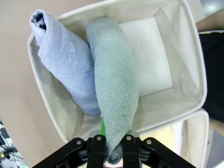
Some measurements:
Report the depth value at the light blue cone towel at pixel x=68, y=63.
183 mm

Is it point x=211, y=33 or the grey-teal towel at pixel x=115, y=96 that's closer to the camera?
The grey-teal towel at pixel x=115, y=96

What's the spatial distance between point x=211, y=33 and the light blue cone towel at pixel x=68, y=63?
454 mm

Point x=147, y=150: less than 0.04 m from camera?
No

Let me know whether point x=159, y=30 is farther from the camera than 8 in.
Yes

